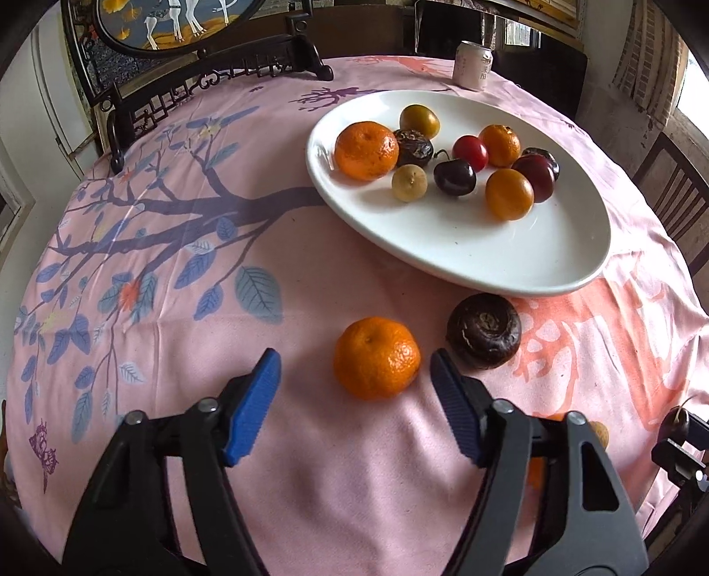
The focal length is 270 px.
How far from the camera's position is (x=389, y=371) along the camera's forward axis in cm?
10.4

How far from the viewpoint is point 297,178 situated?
201 millimetres

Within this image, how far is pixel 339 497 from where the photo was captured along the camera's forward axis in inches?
3.74

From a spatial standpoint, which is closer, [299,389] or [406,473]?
[406,473]

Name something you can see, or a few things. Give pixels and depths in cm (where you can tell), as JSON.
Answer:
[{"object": "dark water chestnut", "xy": [483, 330]}, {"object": "drink can", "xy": [472, 65], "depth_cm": 31.5}, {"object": "white oval plate", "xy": [509, 261], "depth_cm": 15.4}, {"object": "mandarin", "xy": [376, 356], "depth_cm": 10.5}]

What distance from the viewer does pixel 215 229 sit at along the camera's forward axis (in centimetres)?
18.0

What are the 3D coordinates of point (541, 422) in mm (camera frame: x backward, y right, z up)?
(-68, 64, -48)

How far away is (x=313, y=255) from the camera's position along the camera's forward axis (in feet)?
0.540

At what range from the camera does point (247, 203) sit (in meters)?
0.192

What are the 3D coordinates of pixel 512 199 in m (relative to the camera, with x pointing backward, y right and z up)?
(-0.152, 0.103, 0.054)

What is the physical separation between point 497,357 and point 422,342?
0.040m

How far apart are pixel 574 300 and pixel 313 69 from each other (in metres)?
0.507

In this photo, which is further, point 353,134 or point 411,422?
point 353,134

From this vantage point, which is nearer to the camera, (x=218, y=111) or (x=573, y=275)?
(x=573, y=275)

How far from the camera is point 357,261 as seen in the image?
16.1 centimetres

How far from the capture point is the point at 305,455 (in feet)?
0.348

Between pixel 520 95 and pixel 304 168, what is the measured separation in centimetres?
47.3

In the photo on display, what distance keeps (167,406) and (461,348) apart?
160 mm
